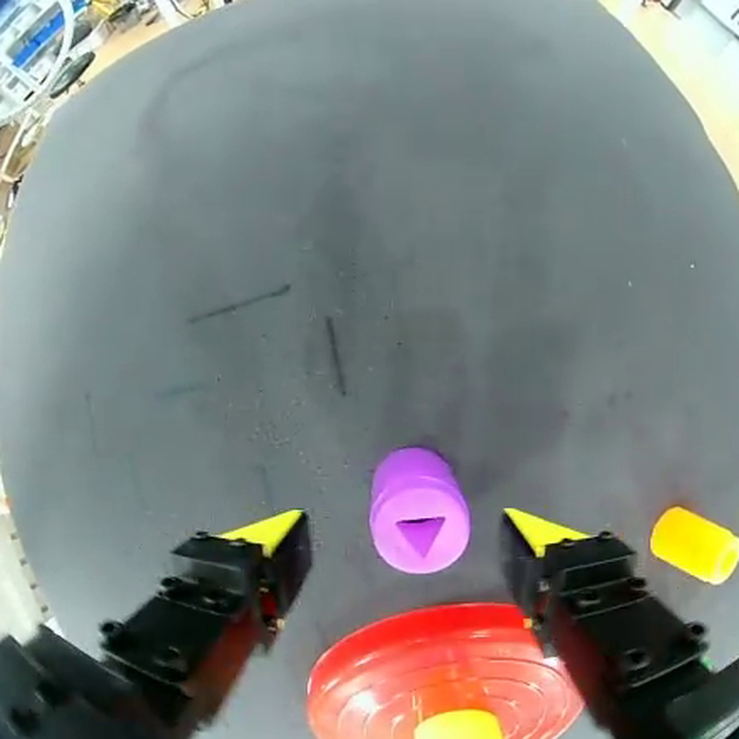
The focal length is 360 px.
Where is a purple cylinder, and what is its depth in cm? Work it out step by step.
Position in the image: (420, 510)
Opposite edges: (372, 510), (467, 510)
Size in the image = 467 - 372 = 95 px
Actual size: about 2.8 cm
Distance from the camera = focal length * actual size / size in the image = 360 * 2.8 / 95 = 10.6 cm
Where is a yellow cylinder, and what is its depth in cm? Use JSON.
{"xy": [691, 542], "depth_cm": 12.9}
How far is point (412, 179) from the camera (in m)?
0.149
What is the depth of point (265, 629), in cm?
6.5
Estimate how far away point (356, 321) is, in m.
0.148
